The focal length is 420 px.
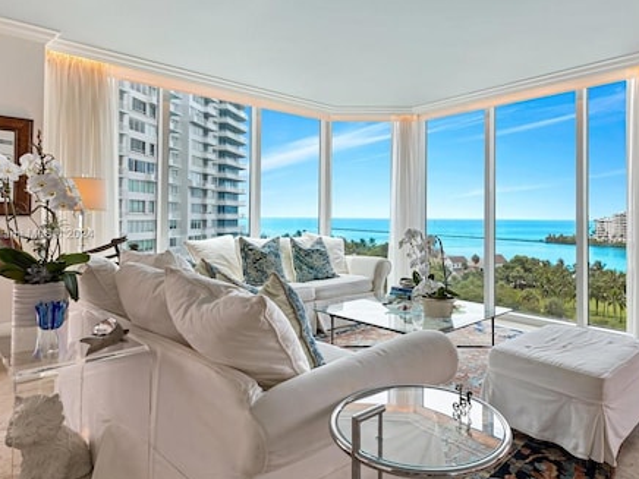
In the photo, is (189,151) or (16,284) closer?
(16,284)

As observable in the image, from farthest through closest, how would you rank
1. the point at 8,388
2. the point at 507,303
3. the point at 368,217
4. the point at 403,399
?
the point at 368,217, the point at 507,303, the point at 8,388, the point at 403,399

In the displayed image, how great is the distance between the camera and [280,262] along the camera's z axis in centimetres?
440

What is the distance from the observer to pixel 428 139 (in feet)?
18.5

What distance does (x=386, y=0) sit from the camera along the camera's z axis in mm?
2756

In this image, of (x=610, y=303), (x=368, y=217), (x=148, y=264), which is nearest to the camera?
(x=148, y=264)

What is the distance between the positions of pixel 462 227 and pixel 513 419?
343 centimetres

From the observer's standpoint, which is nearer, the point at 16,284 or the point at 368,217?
the point at 16,284

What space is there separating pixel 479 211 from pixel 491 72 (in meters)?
1.72

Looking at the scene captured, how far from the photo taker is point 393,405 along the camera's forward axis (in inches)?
54.8

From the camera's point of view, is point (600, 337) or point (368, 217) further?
point (368, 217)

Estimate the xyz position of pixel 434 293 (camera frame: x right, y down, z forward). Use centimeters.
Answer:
(90, 42, 319)

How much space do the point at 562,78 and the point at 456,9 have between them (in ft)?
5.95

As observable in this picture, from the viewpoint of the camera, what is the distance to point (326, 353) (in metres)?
2.09

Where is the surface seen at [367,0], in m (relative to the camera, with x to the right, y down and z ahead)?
(0.33, -1.59, 2.78)

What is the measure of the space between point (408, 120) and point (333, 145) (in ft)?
3.53

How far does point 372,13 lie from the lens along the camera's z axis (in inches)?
117

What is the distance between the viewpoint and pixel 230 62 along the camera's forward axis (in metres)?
4.08

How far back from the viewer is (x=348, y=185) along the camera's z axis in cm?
593

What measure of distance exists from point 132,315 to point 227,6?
2.22m

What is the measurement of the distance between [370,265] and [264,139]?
2.04 metres

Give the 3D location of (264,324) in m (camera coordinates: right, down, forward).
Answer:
(-0.16, 0.25, 1.31)

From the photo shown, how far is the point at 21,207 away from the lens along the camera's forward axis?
12.0 feet
